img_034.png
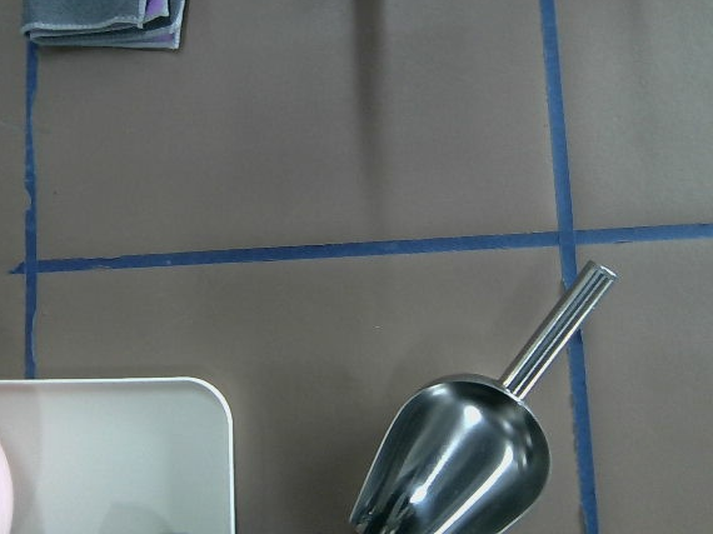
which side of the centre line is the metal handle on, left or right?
right

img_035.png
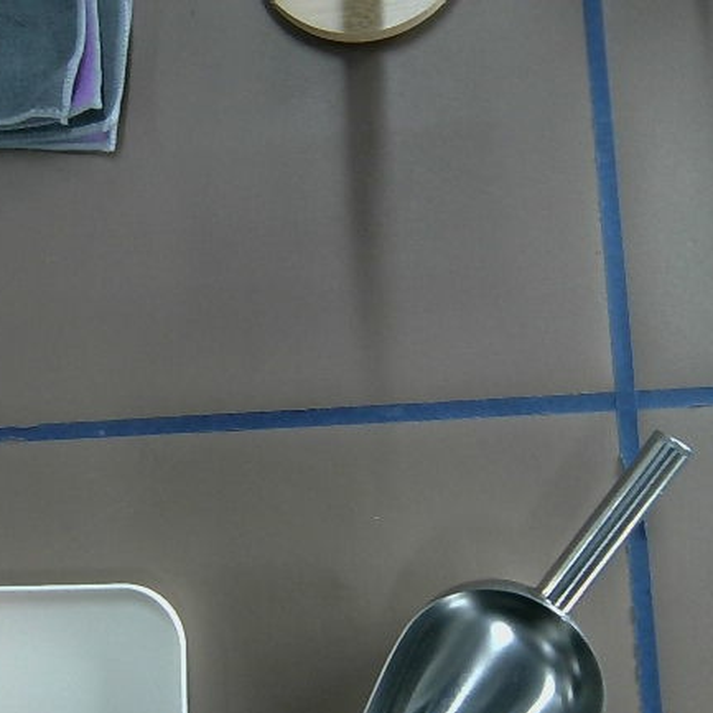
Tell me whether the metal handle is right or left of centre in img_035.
right

